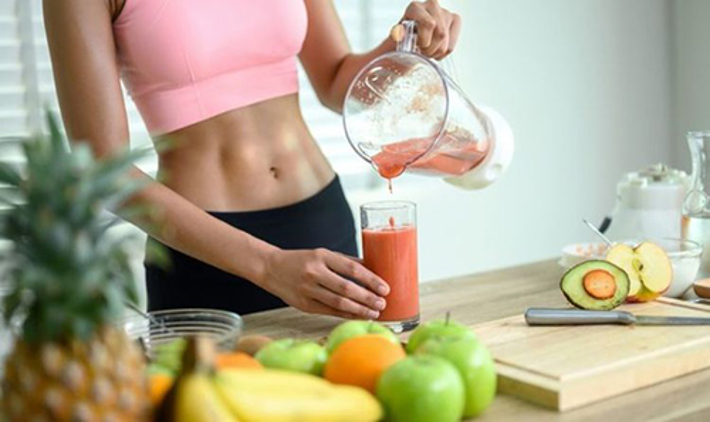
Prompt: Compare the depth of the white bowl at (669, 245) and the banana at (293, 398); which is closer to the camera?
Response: In the depth comparison of the white bowl at (669, 245) and the banana at (293, 398), the closer one is the banana.

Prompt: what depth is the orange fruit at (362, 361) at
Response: The camera is separated from the orange fruit at (362, 361) by 1.50 metres.

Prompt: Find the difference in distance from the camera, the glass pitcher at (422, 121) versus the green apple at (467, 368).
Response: Compared with the green apple at (467, 368), the glass pitcher at (422, 121) is farther from the lens by 0.40 metres.

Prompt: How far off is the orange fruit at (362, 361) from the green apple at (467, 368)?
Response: Between the green apple at (467, 368) and the orange fruit at (362, 361), the distance is 0.09 metres.

